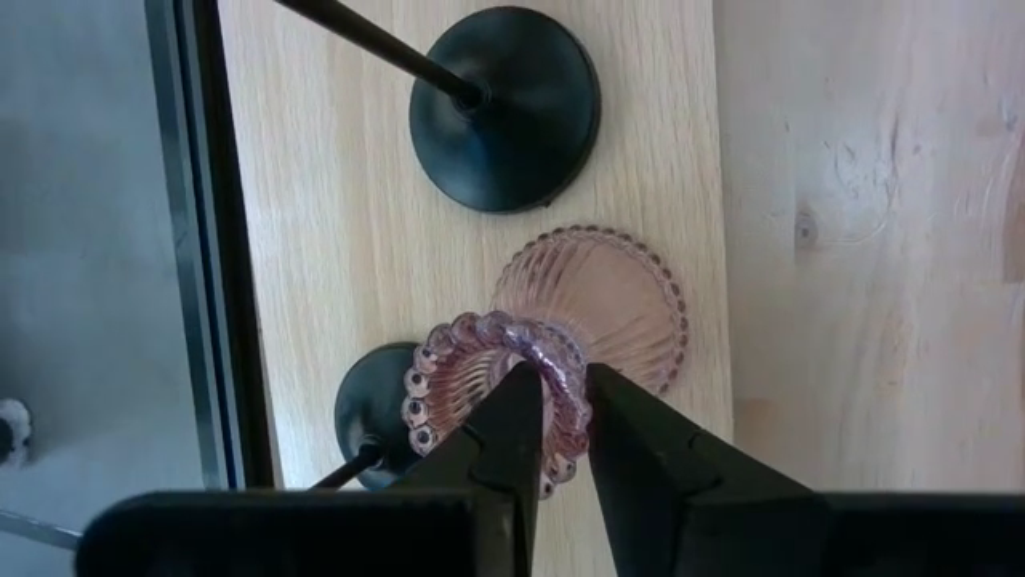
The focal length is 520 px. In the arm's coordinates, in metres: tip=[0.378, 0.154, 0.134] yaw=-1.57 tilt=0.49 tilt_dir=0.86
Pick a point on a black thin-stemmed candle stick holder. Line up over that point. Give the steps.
Black thin-stemmed candle stick holder: pixel (506, 95)
Spot straight below the gripper: (614, 351)
Error right in the picture ≈ -0.034 m
Error up in the picture ≈ 0.080 m
Picture right, in the arm's axes = (cos(yaw), sin(yaw)) = (cos(-1.57), sin(-1.57)) = (0.001, -1.000)
Picture up, in the arm's axes = (-sin(yaw), cos(yaw)) = (1.000, 0.001)
Move = error right * picture right + error up * picture up = -0.034 * (0.001, -1.000) + 0.080 * (1.000, 0.001) = (0.080, 0.034) m
Goal = tip + move = (0.378, 0.154) + (0.080, 0.034) = (0.458, 0.188) m
Distance to move = sqrt(0.080^2 + 0.034^2) = 0.087 m
Lined up before the move (within 0.02 m)? 0.087 >= 0.02, so no
